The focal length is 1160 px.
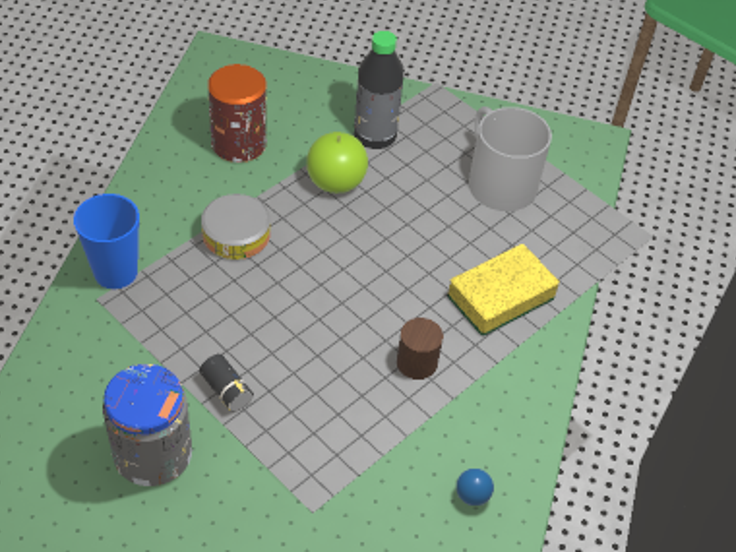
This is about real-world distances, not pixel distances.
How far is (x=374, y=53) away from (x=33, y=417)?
61.1 cm

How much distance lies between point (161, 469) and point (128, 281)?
0.28 meters

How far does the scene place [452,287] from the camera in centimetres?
139.2

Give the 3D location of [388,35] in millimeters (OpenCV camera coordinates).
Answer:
(24, -299, 1464)

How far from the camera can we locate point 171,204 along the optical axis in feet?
4.87

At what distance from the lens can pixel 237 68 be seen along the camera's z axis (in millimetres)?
1489

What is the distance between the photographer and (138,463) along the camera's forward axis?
118.2 cm

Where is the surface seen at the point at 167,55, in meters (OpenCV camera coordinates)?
(-0.496, -0.545, 2.875)

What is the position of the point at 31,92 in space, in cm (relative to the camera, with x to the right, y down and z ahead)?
(-80.4, -44.0, 276.3)

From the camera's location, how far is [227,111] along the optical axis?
1464 millimetres

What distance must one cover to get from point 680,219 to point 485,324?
1.40 metres

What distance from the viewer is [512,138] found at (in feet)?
5.02

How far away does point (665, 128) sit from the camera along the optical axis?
110.83 inches

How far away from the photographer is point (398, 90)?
1.50m

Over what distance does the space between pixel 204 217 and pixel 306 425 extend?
0.31 metres

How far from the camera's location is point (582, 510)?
2.15 m
